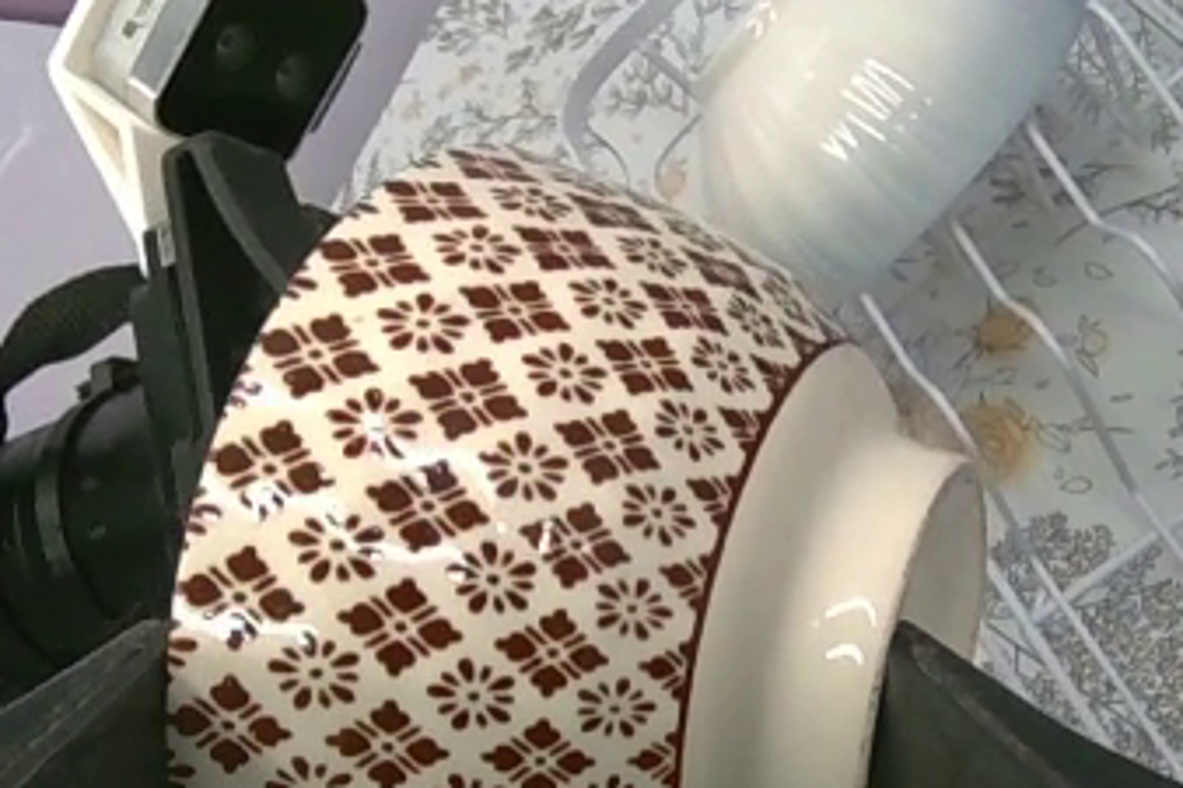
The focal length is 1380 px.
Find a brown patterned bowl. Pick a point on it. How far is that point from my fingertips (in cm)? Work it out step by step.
Where the fingertips would meet: at (527, 655), depth ≈ 14.9 cm
Brown patterned bowl: at (565, 530), depth ≈ 12.6 cm
Ahead = object depth - fingertip depth = 12.6 - 14.9 = -2.3 cm
Right of the fingertips ≈ 0.4 cm
Down from the fingertips ≈ -1.4 cm
Total distance = sqrt(ahead^2 + right^2 + down^2) = sqrt((-2.3)^2 + 0.4^2 + (-1.4)^2) = 2.7 cm
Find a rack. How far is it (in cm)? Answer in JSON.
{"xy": [1181, 68], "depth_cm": 38.7}
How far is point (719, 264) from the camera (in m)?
0.15
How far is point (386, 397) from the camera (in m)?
0.13
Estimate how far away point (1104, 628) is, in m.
0.37
